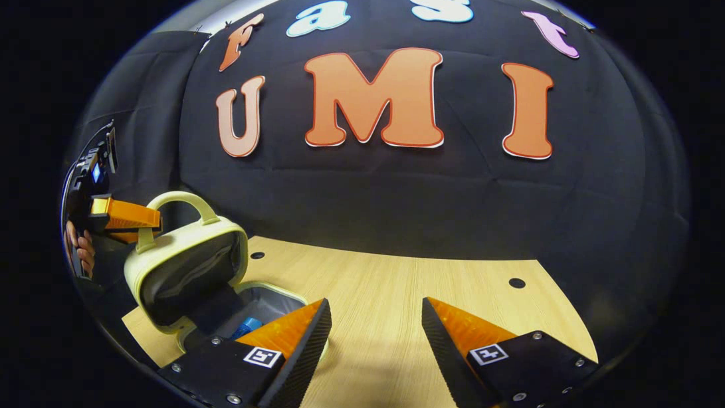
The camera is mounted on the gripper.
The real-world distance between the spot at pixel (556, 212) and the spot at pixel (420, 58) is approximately 24.3 inches.
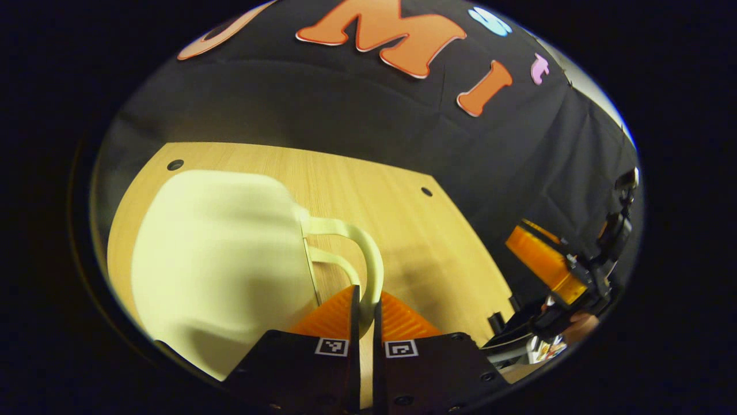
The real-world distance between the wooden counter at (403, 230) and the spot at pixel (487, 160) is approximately 24.1 inches.
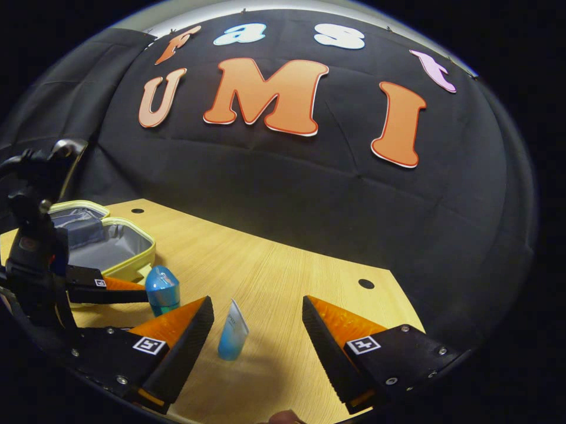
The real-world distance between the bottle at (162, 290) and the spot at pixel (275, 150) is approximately 18.9 inches.
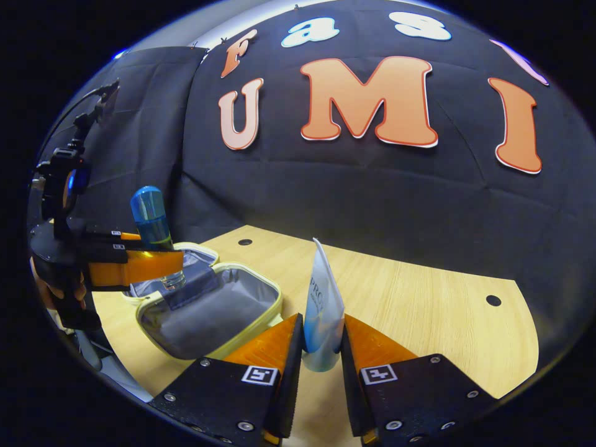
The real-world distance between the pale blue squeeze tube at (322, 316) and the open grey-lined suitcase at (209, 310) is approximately 14.6 inches.
